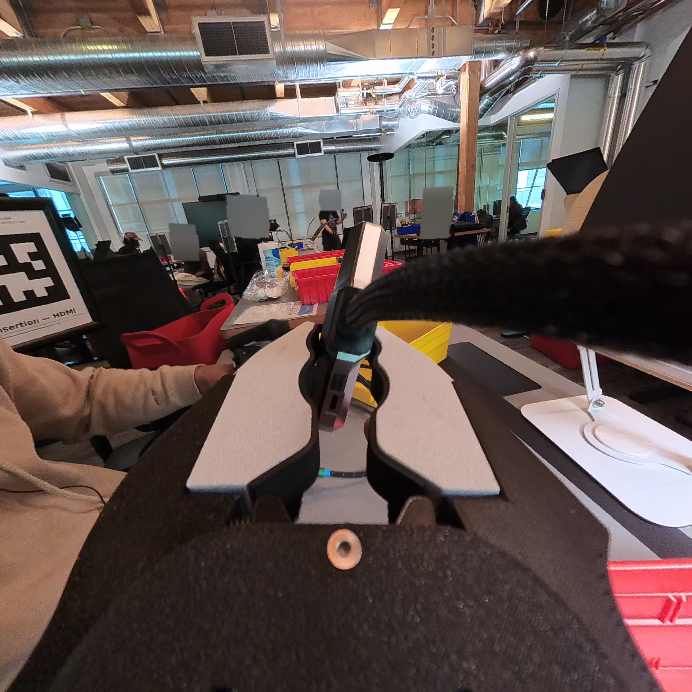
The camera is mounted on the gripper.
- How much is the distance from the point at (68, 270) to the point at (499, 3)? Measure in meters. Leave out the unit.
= 4.966
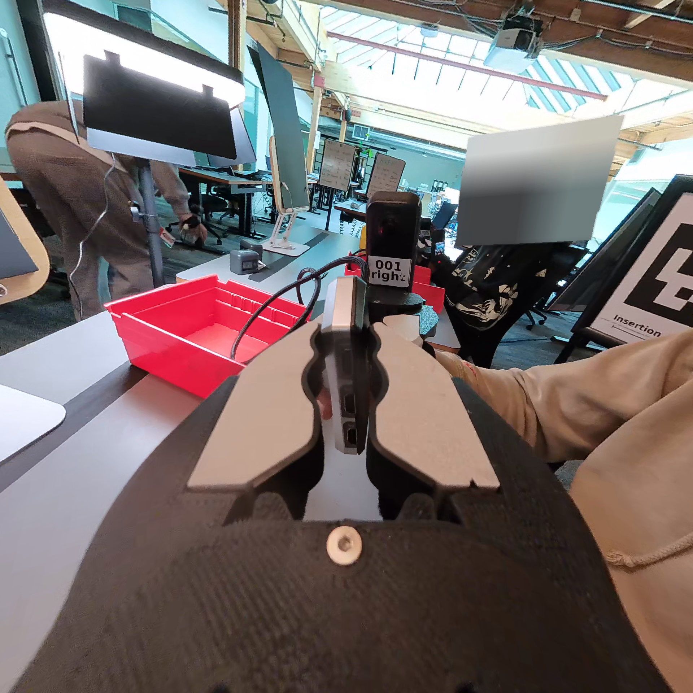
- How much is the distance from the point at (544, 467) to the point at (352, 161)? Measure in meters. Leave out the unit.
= 2.705
